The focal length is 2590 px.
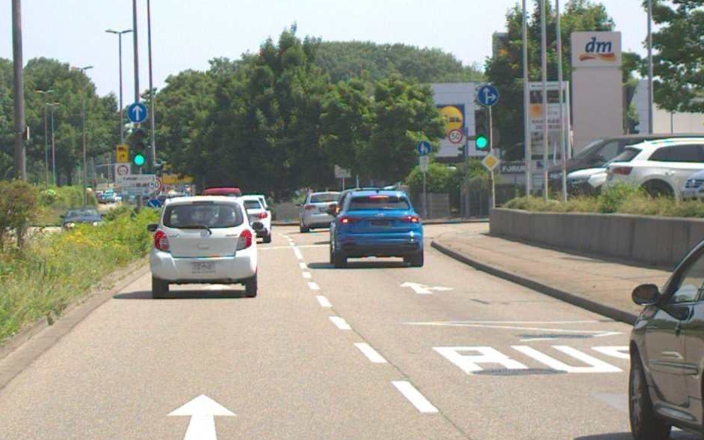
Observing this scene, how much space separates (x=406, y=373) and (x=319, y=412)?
3.99 metres

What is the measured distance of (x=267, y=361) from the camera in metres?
23.8

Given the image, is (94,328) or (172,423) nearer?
(172,423)

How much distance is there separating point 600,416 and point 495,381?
3101 mm

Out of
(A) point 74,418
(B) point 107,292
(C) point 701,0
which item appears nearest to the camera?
(A) point 74,418

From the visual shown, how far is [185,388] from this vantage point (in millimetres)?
20425

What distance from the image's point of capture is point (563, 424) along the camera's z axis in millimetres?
17649

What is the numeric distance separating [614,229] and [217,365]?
3135cm

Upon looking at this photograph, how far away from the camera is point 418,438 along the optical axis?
16658 millimetres

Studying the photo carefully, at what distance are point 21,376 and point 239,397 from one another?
291cm

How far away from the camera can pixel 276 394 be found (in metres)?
20.2

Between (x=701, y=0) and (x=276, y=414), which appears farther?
(x=701, y=0)

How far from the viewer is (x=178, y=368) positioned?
22930mm

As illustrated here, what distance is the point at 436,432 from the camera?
17.0 meters

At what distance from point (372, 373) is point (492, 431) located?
5.38 m

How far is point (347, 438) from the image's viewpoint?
54.3ft

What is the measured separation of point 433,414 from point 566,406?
4.56 feet

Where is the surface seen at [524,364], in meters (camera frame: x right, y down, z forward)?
(1.57, 1.32, 23.72)

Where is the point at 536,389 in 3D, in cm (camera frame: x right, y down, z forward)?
(148, 135, 2084)

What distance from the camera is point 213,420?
699 inches

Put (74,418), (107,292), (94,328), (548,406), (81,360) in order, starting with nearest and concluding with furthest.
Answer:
1. (74,418)
2. (548,406)
3. (81,360)
4. (94,328)
5. (107,292)

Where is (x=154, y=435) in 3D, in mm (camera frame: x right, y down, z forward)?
(-1269, 1381, 16595)

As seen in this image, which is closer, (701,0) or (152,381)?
(152,381)
